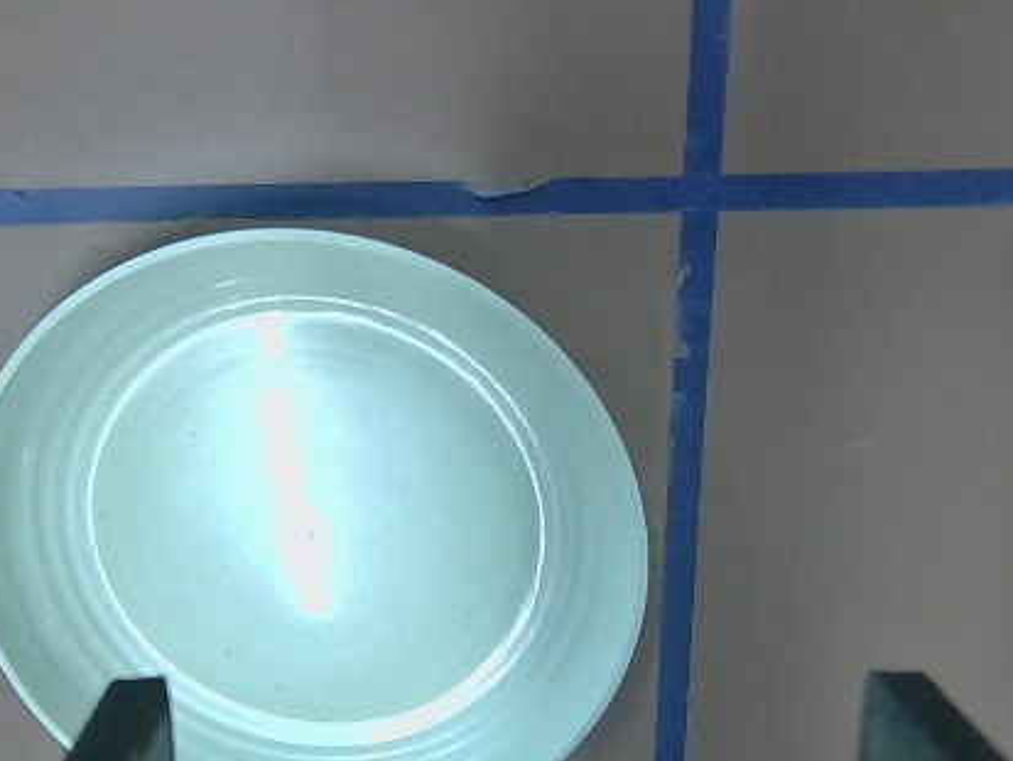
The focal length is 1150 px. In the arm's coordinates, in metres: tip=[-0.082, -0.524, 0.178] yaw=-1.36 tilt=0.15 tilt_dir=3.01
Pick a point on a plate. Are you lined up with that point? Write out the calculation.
Plate: at (283, 475)
Where the gripper would land: (514, 364)
Gap right in the picture ≈ -0.068 m
Gap up in the picture ≈ -0.038 m
Picture right, in the arm's axes = (cos(yaw), sin(yaw)) = (cos(-1.36), sin(-1.36)) = (0.209, -0.978)
Picture up, in the arm's axes = (-sin(yaw), cos(yaw)) = (0.978, 0.209)
Move = gap right × picture right + gap up × picture up = -0.068 × (0.209, -0.978) + (-0.038) × (0.978, 0.209) = (-0.051, 0.059) m
New position = tip + move = (-0.082, -0.524) + (-0.051, 0.059) = (-0.133, -0.465) m
Length of the move = √((-0.051)² + 0.059²) = 0.078 m
Lined up (within 0.02 m)? 0.078 ≥ 0.02, so no
